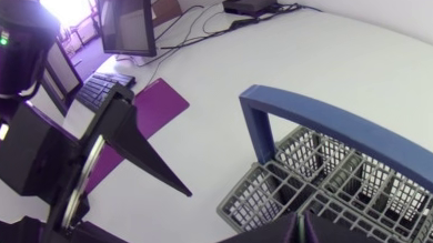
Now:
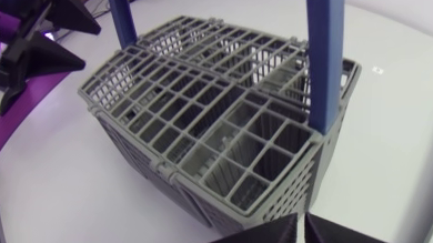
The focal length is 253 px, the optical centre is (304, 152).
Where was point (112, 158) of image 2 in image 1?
hidden
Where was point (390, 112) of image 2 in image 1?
out of view
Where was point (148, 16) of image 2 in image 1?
[261, 54]
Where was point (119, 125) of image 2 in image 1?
out of view
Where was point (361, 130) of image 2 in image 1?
out of view
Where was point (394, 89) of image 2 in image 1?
out of view
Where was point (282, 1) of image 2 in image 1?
[405, 52]
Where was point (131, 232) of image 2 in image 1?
out of view
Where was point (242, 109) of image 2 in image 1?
out of view
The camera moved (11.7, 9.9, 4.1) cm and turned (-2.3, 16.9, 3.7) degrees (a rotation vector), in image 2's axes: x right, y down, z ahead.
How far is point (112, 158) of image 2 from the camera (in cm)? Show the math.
Match in image 1: hidden, so can't triangulate
Depth by eye ≈ 25.7 cm
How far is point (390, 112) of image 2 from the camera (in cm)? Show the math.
Match in image 1: out of view, so can't triangulate
Depth by eye ≈ 33.4 cm
